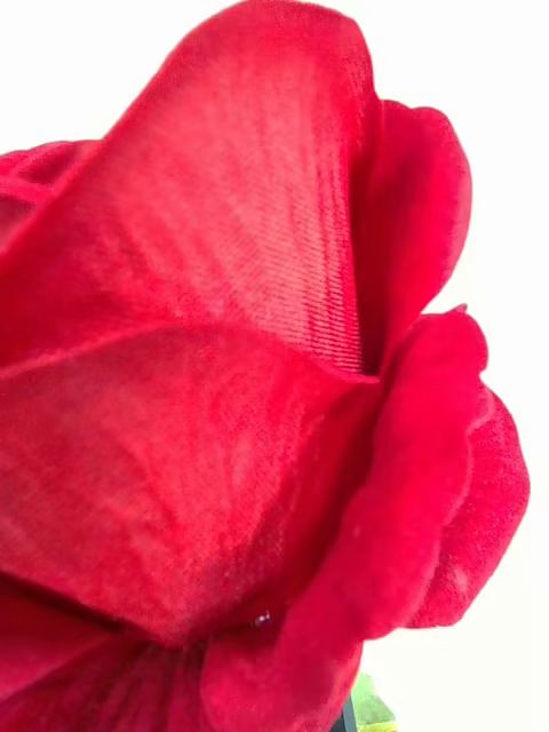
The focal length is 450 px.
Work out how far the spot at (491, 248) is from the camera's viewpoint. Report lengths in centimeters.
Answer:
26.5 centimeters
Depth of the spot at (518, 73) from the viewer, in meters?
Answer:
0.278 meters
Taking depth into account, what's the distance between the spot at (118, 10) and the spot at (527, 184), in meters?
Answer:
0.263 meters
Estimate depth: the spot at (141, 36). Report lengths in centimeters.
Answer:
25.6 centimeters
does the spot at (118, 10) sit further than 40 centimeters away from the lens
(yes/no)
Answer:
no
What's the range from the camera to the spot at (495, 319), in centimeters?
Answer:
25.9 centimeters
